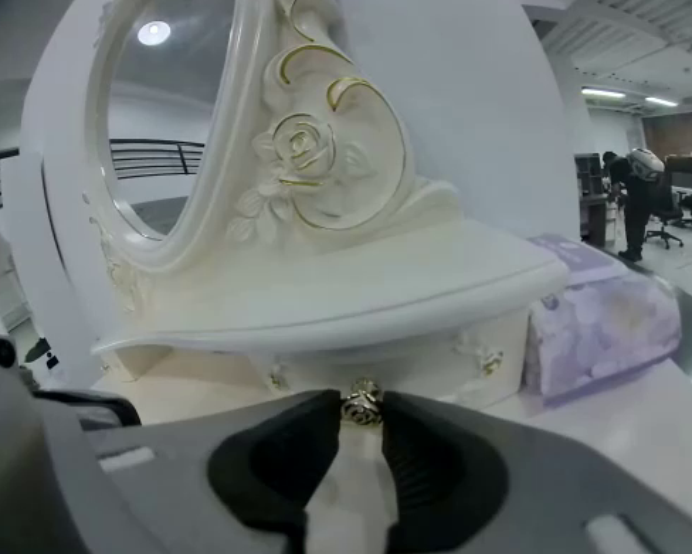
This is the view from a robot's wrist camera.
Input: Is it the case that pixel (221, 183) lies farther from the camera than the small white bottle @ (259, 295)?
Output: no small white bottle visible
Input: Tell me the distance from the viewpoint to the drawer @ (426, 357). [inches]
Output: around 3.6 inches
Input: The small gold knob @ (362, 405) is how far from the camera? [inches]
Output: around 3.9 inches
